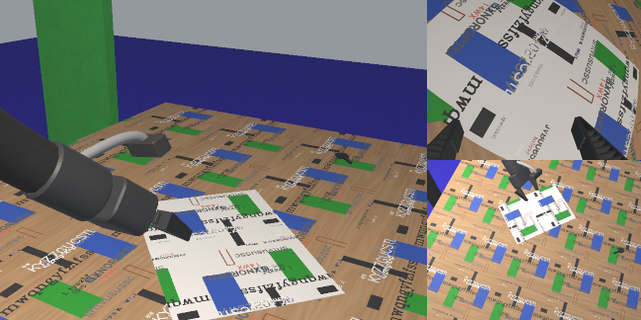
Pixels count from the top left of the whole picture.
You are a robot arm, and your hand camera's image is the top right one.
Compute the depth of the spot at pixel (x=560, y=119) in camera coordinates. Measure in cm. 14.1 cm.
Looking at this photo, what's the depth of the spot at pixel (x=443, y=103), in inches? 4.2 in.
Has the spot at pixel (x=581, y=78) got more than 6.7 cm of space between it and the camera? Yep.
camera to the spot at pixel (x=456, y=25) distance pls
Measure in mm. 133 mm.
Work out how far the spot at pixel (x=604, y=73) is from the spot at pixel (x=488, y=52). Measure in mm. 148 mm.
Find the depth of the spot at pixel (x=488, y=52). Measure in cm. 13.6 cm.
